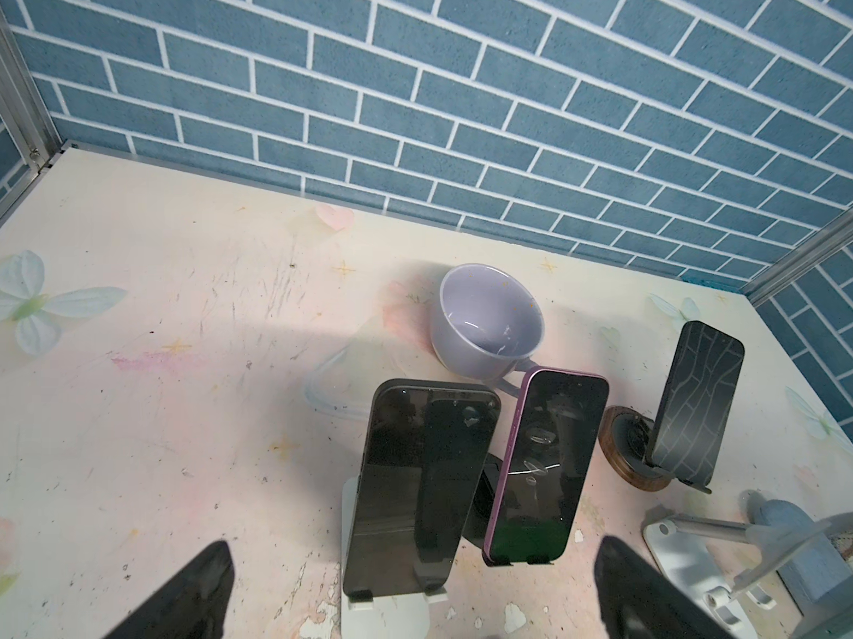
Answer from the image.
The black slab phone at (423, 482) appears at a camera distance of 21.0 cm.
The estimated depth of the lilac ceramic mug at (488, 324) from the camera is 43.7 cm.
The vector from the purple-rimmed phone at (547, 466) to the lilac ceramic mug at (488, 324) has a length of 19.4 cm.
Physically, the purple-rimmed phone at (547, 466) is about 14.5 cm in length.
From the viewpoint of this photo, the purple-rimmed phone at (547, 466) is 27.5 cm away.
